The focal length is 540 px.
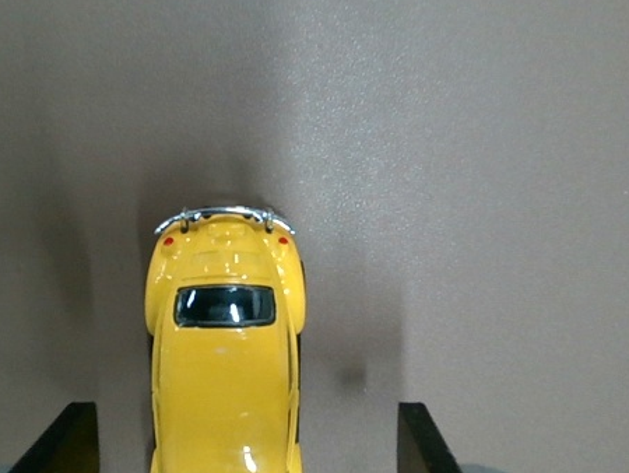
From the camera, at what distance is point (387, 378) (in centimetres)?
18.4

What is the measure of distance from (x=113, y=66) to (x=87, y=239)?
0.171 ft

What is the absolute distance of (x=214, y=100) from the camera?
15.8 cm

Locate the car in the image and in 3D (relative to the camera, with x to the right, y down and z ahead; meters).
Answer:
[222, 391], at (-0.023, 0.039, 0.138)

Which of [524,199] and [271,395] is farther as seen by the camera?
[524,199]

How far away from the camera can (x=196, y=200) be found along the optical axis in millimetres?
163

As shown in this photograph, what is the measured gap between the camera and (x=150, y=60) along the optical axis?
0.502 ft

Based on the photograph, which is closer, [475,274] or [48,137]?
[48,137]

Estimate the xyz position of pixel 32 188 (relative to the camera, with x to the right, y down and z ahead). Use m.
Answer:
(-0.083, -0.014, 0.155)

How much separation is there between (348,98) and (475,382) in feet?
0.34

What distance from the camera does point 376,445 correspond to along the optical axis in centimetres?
18.8

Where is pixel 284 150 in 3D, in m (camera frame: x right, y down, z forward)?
(-0.009, -0.026, 0.164)

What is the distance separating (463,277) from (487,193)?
28mm

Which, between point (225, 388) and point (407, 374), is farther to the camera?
point (407, 374)

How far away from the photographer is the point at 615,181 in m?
0.18

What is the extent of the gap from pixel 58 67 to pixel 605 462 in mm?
226

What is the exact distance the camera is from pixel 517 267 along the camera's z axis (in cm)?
18.3

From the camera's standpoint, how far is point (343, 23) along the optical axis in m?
0.16
